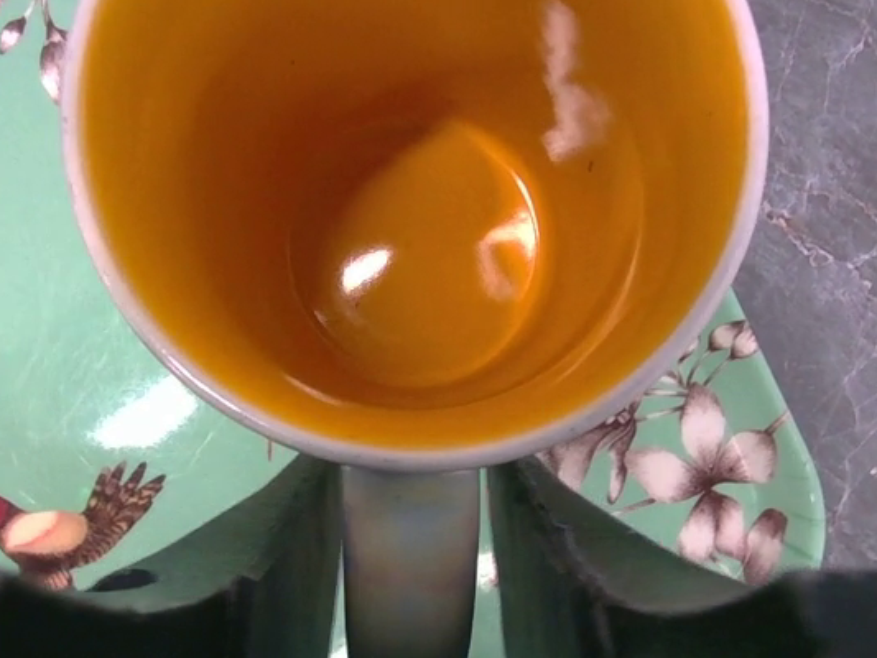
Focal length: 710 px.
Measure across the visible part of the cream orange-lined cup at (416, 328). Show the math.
Actual span ≈ 6.8 cm
Edge pixels: (135, 328), (700, 328)
Span in the image = 700 - 135 = 565 px
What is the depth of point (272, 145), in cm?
12.9
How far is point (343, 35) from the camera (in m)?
0.121
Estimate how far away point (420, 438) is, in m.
0.086
